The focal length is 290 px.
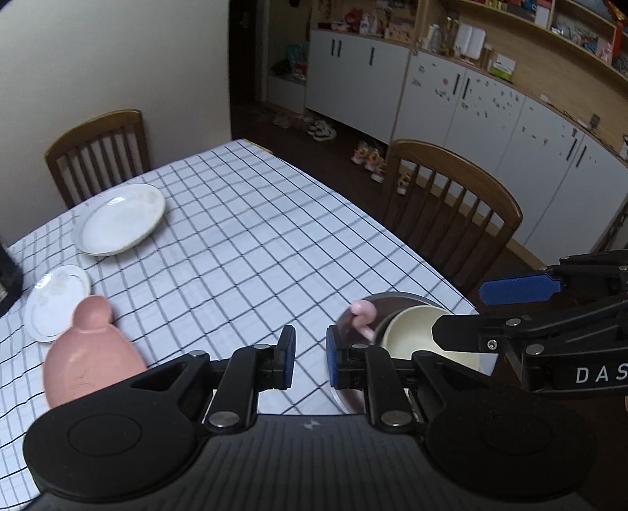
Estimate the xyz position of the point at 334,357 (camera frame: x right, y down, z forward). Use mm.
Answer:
(9, 36, 110)

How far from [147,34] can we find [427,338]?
133.3 centimetres

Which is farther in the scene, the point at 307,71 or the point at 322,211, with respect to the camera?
the point at 307,71

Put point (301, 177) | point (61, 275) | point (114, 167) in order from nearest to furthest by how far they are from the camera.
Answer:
point (61, 275) < point (301, 177) < point (114, 167)

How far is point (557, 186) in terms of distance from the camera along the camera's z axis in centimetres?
121.9

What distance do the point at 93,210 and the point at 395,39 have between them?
2223 mm

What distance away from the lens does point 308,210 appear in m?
0.548

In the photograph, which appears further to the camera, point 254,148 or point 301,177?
point 254,148

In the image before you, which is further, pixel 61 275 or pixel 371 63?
pixel 371 63

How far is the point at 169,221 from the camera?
49.9 cm

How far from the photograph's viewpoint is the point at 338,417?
0.061 metres

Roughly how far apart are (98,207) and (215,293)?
349 mm

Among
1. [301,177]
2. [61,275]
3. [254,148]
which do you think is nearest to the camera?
[61,275]

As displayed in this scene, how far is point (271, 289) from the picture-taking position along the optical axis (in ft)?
1.376

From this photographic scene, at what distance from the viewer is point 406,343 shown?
0.296m

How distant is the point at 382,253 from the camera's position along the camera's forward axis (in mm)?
487

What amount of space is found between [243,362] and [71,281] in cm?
48.7

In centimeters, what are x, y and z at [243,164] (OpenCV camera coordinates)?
(-15.6, -23.0, 64.7)

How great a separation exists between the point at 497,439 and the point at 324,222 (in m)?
0.495

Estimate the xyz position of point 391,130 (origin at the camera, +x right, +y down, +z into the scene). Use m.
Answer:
(0.597, -0.983, 1.974)

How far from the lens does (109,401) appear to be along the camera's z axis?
0.056 metres

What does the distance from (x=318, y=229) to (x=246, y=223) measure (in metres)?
0.128

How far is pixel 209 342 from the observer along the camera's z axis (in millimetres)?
354
